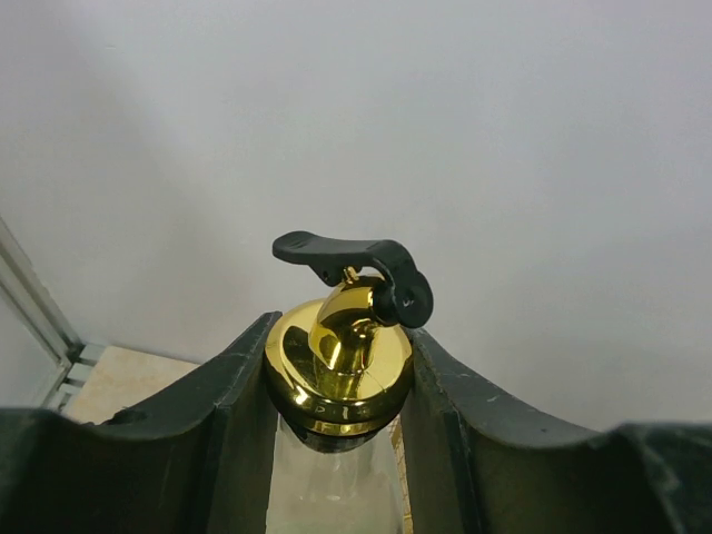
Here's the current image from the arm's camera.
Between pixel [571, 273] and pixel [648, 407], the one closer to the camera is pixel [571, 273].
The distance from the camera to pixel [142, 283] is 49.8 cm.
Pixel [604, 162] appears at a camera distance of 30.9 cm.
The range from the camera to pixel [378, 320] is 10.9 cm.
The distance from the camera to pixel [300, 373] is 11.0 cm.
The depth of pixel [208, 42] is 29.6 cm.
